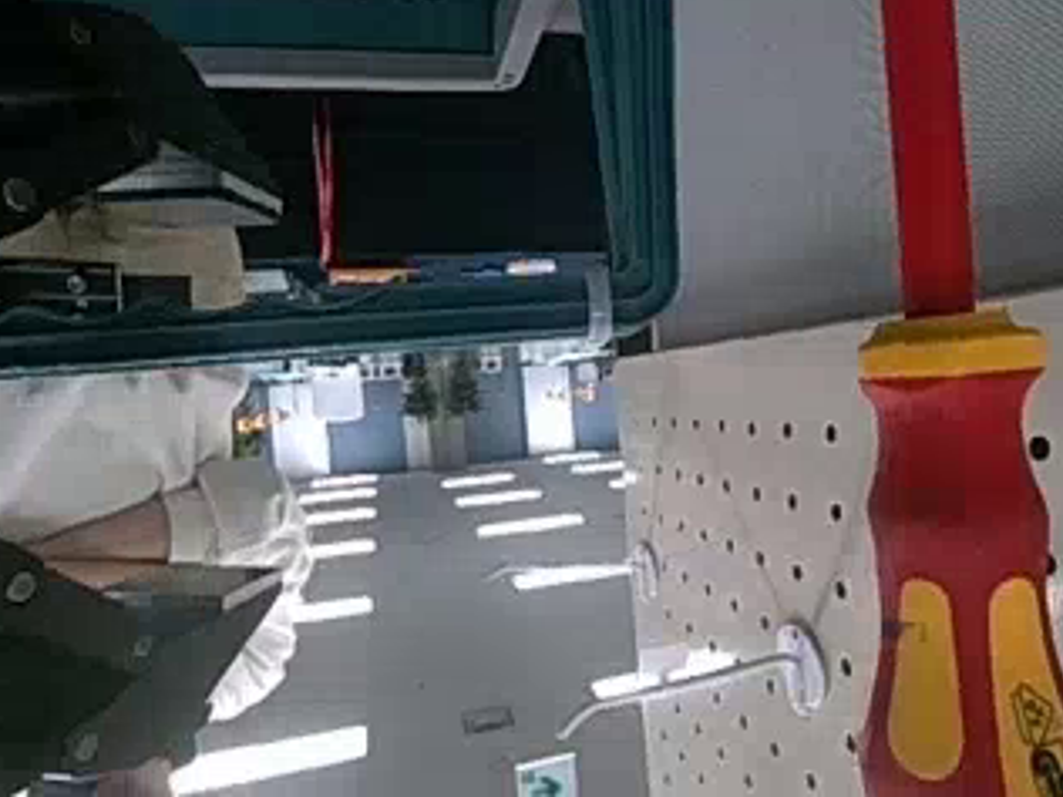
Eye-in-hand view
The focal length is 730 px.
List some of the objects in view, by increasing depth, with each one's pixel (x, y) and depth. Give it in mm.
white metal hook: [798, 657], 292 mm
white metal hook: [640, 566], 465 mm

